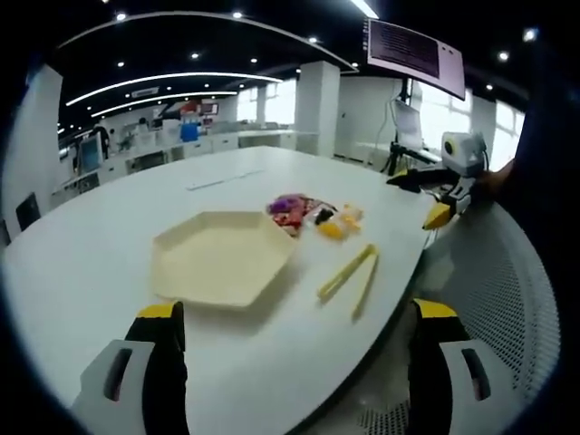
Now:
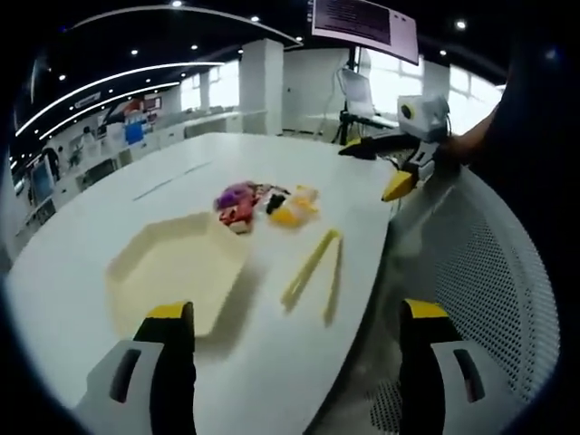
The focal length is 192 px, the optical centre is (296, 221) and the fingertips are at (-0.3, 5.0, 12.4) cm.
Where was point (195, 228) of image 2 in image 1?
[248, 222]
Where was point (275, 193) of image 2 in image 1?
[325, 208]
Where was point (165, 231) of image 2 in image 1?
[218, 220]
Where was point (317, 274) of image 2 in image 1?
[351, 280]
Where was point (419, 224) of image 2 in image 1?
[451, 254]
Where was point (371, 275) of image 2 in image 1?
[399, 290]
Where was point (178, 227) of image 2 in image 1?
[231, 219]
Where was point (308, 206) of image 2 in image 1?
[353, 223]
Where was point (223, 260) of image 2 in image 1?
[270, 253]
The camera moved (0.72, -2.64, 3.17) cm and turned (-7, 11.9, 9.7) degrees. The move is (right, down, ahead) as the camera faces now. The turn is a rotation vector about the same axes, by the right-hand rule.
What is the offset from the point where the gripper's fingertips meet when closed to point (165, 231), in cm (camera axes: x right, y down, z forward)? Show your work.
Match in image 1: (218, 220)
Lens distortion: large, but it has little effect on this depth
Without the rotation = (218, 220) rotated by (7, -11.9, -9.7) degrees = (165, 213)
Shift in y = 213 - 231 = -18 px
Pixels from centre = 213 - 221 = -8 px
Depth = (focal length * move down - pixels from centre * move ahead) / shift = (192 * (-2.64) - (-8) * 3.17) / (-18) = (-506.88 - (-25.36)) / (-18) = -481.52 / (-18) = 26.8 cm
Right of the camera: about -22.0 cm
Down from the camera: about 1.7 cm
Offset = (right, down, depth) - fingertips = (-22.0, 1.7, 26.8) - (-0.3, 5.0, 12.4) = (-21.7, -3.3, 14.4) cm
Is that point where the fingertips would close? no
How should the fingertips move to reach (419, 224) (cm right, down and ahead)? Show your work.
Match in image 1: (451, 254)
Lens distortion: too large to triangulate
Depth: about 26.3 cm
Right of the camera: about 19.7 cm
Down from the camera: about 0.5 cm
Offset = (right, down, depth) - fingertips = (19.7, 0.5, 26.3) - (-0.3, 5.0, 12.4) = (20.0, -4.5, 13.9) cm
Is that point where the fingertips would close? no
